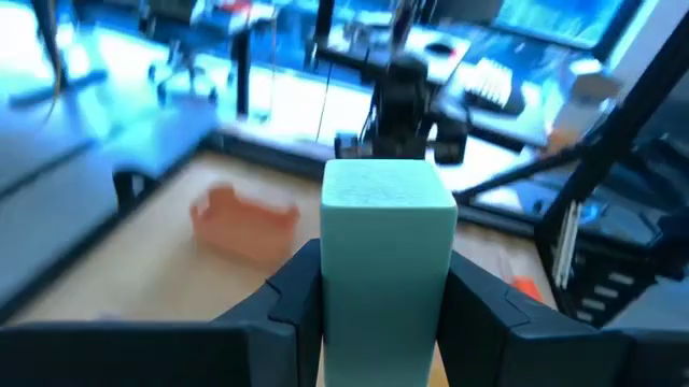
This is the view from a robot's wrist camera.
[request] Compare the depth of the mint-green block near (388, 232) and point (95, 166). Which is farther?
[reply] point (95, 166)
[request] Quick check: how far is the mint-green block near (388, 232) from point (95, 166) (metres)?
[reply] 2.37
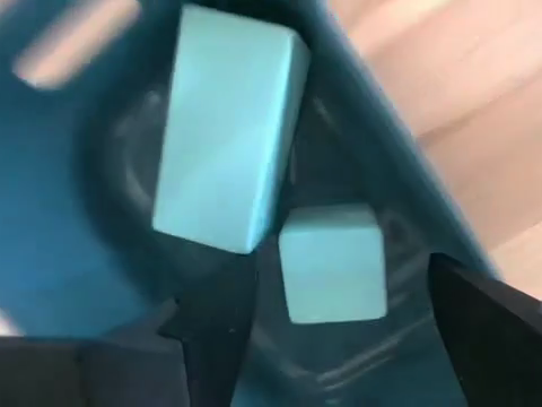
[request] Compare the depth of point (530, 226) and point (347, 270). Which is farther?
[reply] point (530, 226)
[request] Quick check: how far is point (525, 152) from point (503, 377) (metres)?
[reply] 0.09
